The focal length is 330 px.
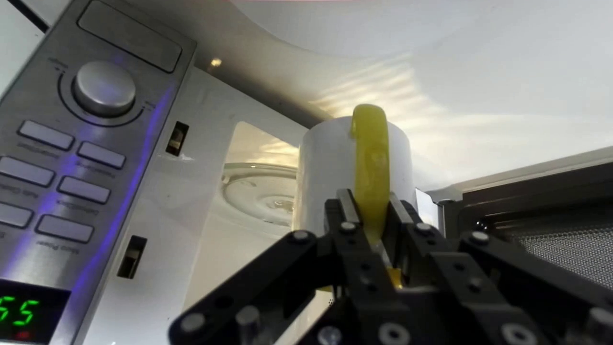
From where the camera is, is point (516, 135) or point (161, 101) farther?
point (516, 135)

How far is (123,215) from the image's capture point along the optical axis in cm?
18.5

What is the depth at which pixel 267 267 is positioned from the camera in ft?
0.338

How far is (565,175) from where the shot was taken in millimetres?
328

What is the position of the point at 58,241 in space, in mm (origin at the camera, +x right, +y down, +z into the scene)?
(-122, 35, 165)

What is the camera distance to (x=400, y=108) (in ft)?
1.001

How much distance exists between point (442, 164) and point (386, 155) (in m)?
0.251

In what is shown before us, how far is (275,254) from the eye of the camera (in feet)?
0.362

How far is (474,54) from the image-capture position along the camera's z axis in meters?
0.241

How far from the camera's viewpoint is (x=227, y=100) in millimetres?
283

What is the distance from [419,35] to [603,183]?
239 mm

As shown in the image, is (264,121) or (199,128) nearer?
(199,128)

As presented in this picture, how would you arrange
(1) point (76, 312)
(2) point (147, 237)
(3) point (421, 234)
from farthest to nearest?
(2) point (147, 237) → (1) point (76, 312) → (3) point (421, 234)

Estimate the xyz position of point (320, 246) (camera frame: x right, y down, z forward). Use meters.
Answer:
(0.007, 0.028, 0.123)

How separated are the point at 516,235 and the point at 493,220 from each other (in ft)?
0.086

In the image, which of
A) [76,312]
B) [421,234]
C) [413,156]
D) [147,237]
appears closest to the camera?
[421,234]

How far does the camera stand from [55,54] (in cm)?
18.8

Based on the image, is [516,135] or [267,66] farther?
[516,135]

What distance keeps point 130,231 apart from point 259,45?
167 mm

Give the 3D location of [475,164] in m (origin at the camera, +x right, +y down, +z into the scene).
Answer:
(0.198, -0.009, 0.374)

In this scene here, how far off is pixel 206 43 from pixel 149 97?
82mm

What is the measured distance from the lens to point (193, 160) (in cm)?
24.9

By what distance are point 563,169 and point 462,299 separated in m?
0.340
